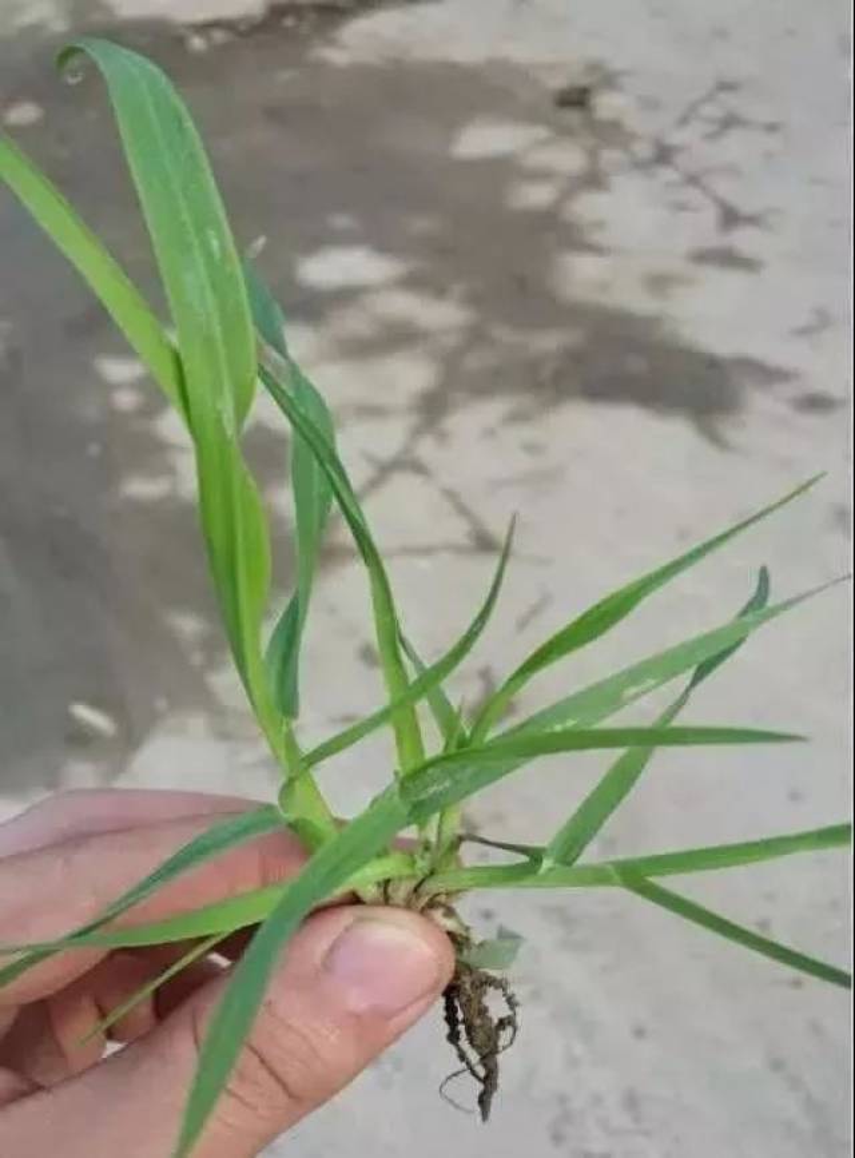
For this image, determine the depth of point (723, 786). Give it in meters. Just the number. 0.474
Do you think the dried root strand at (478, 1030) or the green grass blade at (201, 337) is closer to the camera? green grass blade
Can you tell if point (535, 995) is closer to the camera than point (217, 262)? No.
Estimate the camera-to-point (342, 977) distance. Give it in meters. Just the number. 0.322
